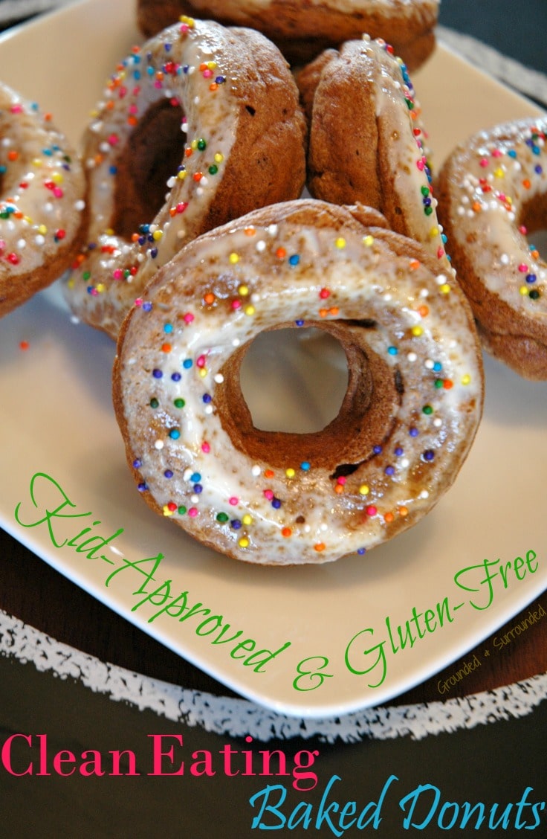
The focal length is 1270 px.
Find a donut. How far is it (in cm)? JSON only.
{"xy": [371, 418], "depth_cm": 29.1}
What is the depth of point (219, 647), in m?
0.271
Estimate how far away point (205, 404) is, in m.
0.278
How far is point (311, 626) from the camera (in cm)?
27.9
